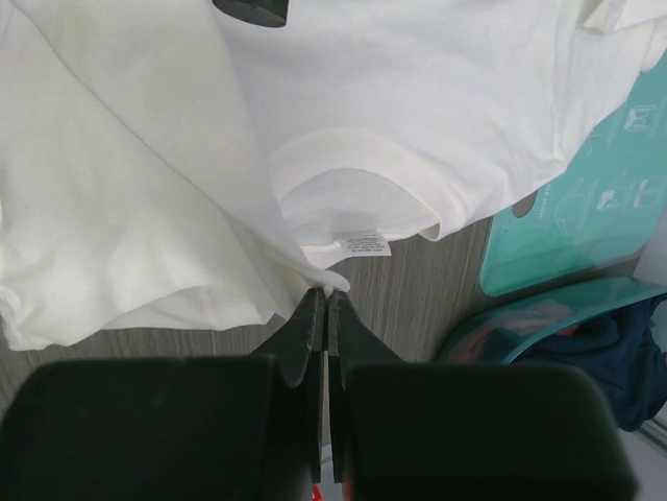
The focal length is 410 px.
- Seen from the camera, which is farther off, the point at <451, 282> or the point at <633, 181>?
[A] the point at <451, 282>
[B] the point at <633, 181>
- B
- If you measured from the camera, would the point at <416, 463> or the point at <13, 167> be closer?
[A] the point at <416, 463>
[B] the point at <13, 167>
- A
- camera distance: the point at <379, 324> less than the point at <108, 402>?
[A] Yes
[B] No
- B
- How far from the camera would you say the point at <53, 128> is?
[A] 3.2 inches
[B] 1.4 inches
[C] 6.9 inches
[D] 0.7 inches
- C
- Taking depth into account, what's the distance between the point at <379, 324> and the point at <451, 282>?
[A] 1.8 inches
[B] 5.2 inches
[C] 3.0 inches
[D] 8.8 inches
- C
